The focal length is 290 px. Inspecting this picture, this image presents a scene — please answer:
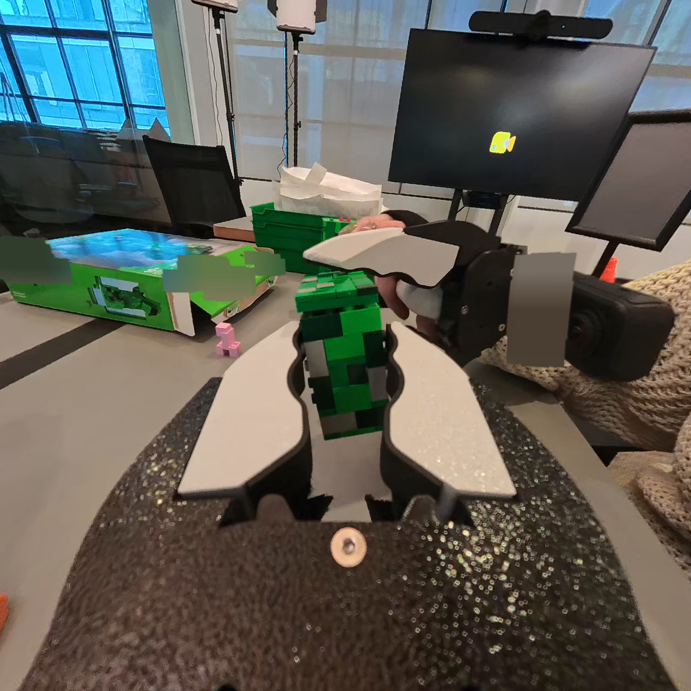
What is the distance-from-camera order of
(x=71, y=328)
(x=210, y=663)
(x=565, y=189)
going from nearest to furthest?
(x=210, y=663), (x=71, y=328), (x=565, y=189)

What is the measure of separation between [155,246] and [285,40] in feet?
13.807

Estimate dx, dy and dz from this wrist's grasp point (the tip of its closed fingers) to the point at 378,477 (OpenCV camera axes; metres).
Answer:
(0.026, 0.114, 0.087)

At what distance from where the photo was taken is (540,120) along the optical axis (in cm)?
219.9

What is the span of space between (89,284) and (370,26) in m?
4.342

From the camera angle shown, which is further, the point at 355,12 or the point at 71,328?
the point at 355,12

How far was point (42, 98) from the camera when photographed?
3592 millimetres

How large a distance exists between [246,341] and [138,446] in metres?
0.182

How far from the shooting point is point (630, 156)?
2.607 ft

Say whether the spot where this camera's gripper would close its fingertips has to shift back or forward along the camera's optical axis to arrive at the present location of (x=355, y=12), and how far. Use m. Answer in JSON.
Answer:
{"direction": "forward", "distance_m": 2.925}

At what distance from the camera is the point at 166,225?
10.676 feet

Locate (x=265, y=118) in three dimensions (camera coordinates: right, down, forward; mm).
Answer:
(-995, -2837, 3619)

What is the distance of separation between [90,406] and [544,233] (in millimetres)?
4417

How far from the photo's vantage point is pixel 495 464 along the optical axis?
67 mm

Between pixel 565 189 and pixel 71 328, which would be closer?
pixel 71 328

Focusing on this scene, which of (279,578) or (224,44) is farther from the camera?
(224,44)

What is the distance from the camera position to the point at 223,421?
0.255 feet

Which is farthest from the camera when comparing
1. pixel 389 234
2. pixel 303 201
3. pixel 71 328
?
pixel 303 201

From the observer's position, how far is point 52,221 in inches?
114.21

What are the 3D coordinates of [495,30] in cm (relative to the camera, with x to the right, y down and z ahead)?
(100.3, -211.0, 194.4)

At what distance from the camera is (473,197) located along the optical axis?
2.569 meters

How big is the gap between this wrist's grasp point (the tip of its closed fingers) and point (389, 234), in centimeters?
5.8

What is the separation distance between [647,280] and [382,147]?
408.7cm

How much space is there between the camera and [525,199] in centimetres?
344.4

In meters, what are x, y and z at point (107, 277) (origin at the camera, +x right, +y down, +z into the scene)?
(-0.303, -0.086, 0.369)

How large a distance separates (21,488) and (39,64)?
583.5 cm

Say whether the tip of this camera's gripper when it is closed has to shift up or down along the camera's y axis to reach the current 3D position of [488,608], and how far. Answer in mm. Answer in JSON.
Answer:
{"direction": "down", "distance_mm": 48}
